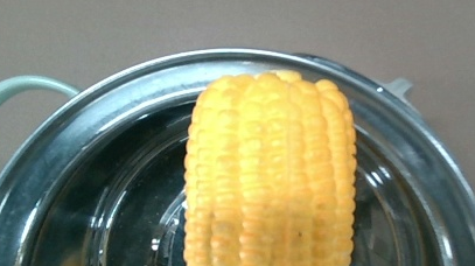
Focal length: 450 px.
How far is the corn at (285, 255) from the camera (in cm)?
12.4
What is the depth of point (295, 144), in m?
0.12
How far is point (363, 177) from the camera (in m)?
0.23
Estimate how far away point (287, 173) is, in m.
0.12
